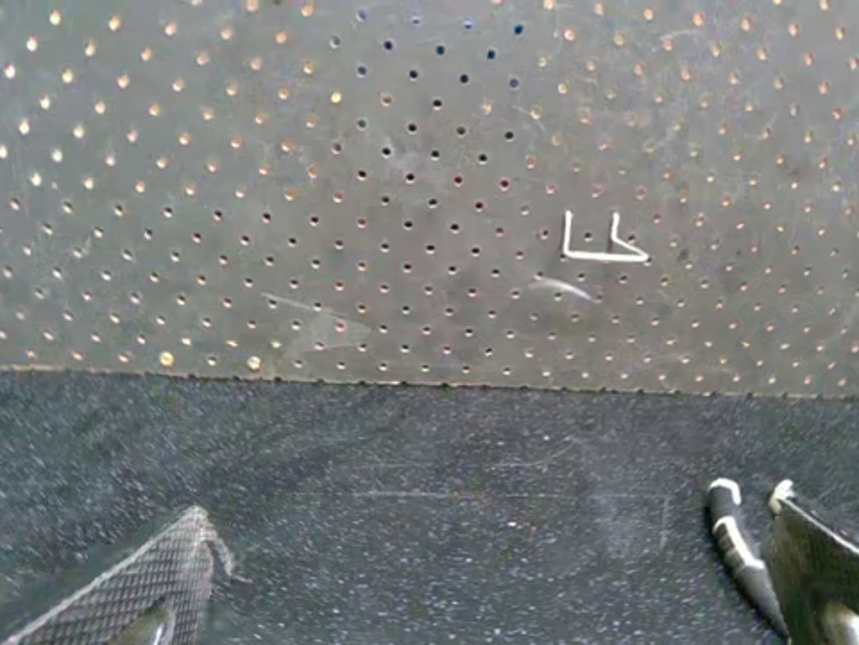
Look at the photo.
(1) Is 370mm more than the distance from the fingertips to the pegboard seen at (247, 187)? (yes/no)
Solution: yes
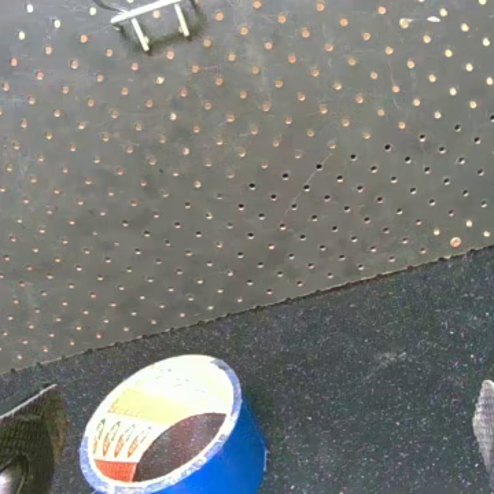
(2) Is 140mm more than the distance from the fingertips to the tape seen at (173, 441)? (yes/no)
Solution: no
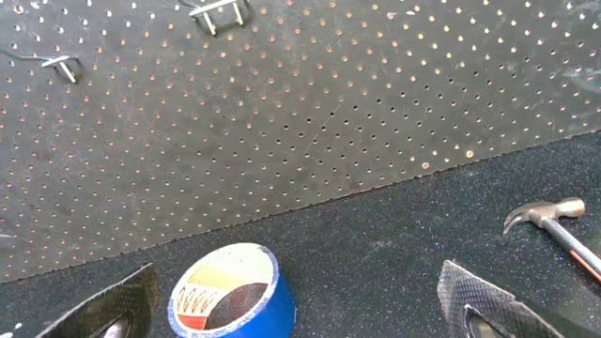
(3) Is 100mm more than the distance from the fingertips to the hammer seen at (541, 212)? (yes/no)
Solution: no
